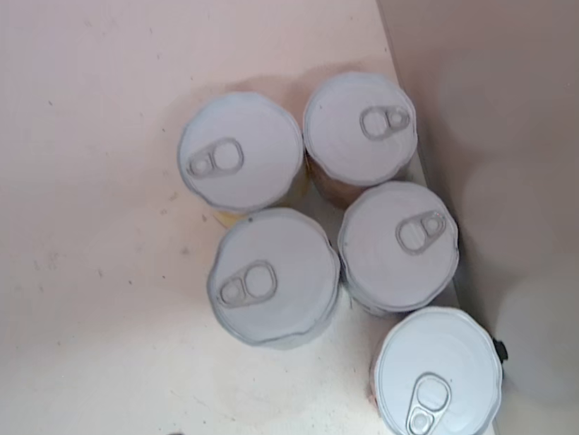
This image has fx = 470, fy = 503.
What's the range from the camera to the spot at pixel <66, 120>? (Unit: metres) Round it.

Approximately 0.40 metres.

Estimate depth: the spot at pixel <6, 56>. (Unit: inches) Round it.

Approximately 16 inches.

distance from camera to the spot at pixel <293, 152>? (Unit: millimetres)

Approximately 303 millimetres.

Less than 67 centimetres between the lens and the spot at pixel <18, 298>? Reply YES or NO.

YES.

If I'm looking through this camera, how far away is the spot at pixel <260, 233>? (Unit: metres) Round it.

Approximately 0.30 metres.

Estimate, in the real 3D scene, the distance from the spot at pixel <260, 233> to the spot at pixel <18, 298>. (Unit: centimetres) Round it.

Approximately 17 centimetres.

